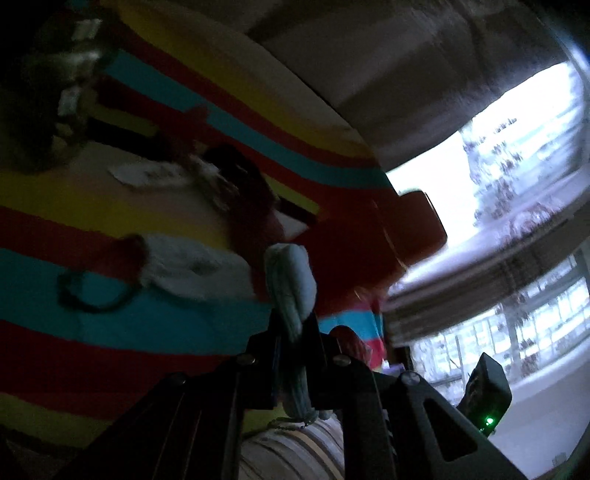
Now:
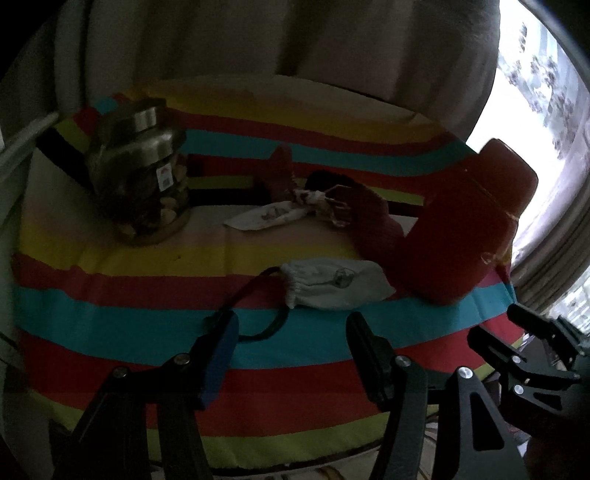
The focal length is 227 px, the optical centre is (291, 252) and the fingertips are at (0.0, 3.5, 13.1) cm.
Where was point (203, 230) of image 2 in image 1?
[87, 171]
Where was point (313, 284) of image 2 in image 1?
[172, 265]
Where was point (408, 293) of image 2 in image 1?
[270, 300]
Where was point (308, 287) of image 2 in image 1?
[165, 267]
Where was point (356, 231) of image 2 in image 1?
[236, 220]
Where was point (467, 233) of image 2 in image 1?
[352, 263]
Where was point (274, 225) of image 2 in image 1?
[156, 187]
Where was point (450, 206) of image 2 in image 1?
[345, 233]
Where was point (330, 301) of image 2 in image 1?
[185, 288]
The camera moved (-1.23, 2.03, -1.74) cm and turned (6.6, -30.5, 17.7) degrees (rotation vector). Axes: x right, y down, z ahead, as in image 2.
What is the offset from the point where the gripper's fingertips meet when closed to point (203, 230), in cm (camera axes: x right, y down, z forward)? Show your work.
In image 1: (87, 171)
Lens distortion: too large to triangulate
Estimated depth ~ 28.8 cm
Right of the camera ~ -11.8 cm
Down from the camera ~ -2.9 cm
Offset = (right, down, depth) - fingertips = (-11.8, -2.9, 28.8) - (0.0, 3.5, 13.1) = (-11.8, -6.4, 15.7) cm
Between the fingers? no
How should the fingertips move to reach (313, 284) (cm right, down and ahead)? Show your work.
In image 1: (172, 265)
Lens distortion: too large to triangulate
Estimated depth ~ 24.2 cm
Right of the camera = (x - centre x) * depth / focal length = (313 - 291) * 24.2 / 227 = 2.3 cm
Down from the camera = (y - centre y) * depth / focal length = (284 - 252) * 24.2 / 227 = 3.4 cm
Offset = (right, down, depth) - fingertips = (2.3, 3.4, 24.2) - (0.0, 3.5, 13.1) = (2.3, -0.1, 11.1) cm
Between the fingers? no
